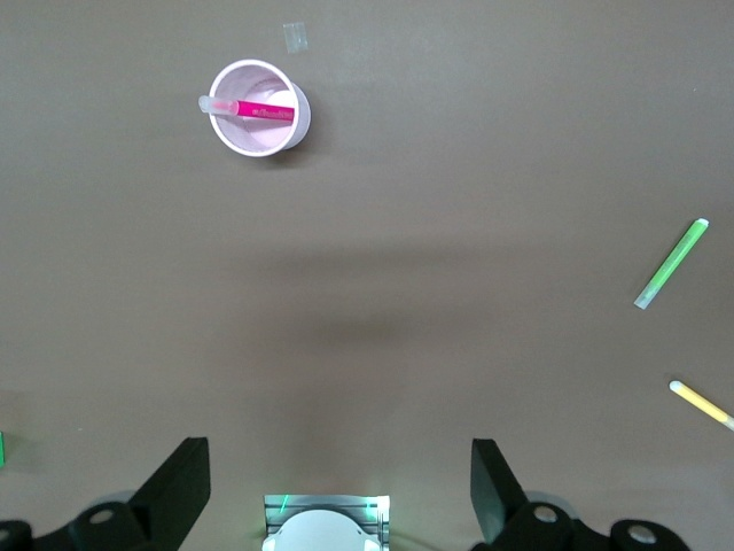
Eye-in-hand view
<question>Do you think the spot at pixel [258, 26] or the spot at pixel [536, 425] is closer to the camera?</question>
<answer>the spot at pixel [258, 26]</answer>
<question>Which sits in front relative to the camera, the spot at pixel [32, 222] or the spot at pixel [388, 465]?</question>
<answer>the spot at pixel [32, 222]</answer>
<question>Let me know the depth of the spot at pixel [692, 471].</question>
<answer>about 0.668 meters</answer>
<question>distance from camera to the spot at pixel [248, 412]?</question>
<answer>about 0.646 meters</answer>
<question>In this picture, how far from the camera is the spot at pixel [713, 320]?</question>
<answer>about 0.595 meters</answer>
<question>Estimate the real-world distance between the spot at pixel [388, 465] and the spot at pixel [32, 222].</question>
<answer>about 0.591 meters</answer>
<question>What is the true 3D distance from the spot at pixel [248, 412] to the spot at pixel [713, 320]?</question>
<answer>about 0.659 meters</answer>
